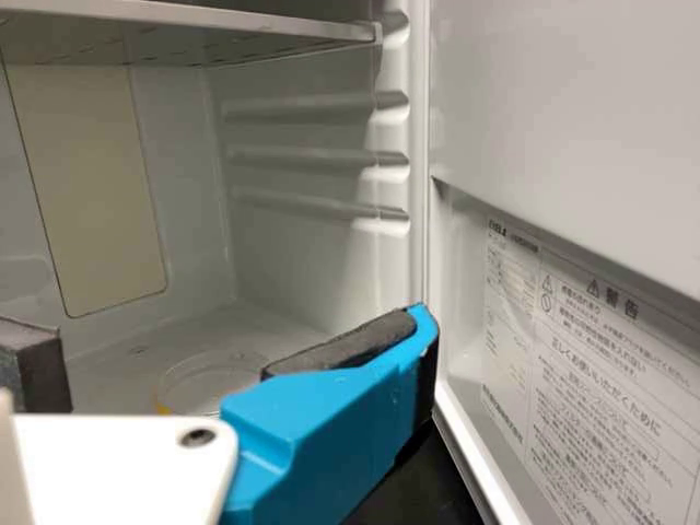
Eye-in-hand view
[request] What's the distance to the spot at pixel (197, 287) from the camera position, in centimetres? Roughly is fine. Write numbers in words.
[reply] fifty-six centimetres
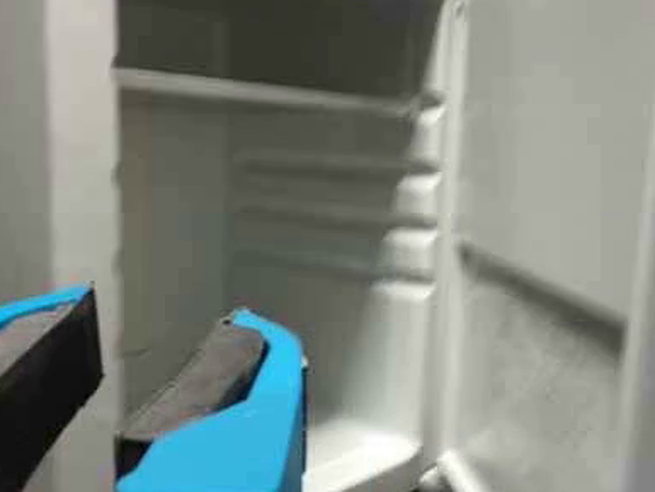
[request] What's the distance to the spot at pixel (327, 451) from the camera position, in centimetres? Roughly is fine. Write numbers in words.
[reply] sixty-one centimetres
